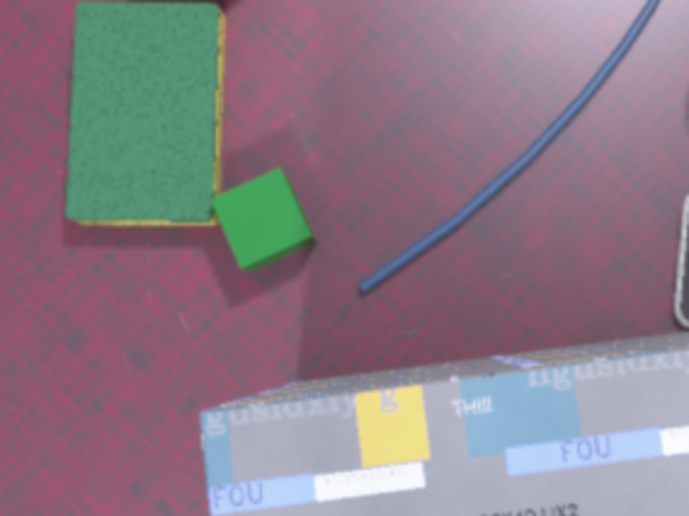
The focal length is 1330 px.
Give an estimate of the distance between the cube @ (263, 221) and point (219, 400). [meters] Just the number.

0.098

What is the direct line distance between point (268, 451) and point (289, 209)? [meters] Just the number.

0.270

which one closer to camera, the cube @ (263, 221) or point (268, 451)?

point (268, 451)

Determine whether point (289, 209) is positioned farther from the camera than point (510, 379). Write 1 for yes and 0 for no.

1

